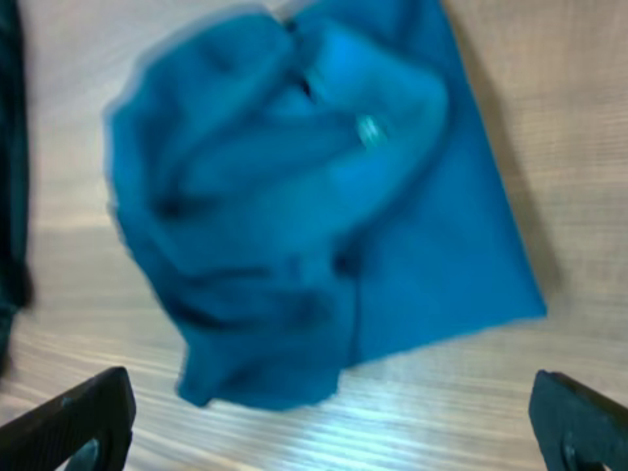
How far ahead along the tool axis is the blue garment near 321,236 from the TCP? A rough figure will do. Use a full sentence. The blue garment near 321,236 lies ahead of the gripper tips, along the gripper axis, by 6in.
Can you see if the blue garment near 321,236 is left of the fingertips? yes
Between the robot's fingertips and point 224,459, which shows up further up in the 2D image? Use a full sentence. The robot's fingertips are further up in the 2D image.
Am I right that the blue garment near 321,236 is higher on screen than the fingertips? Yes.
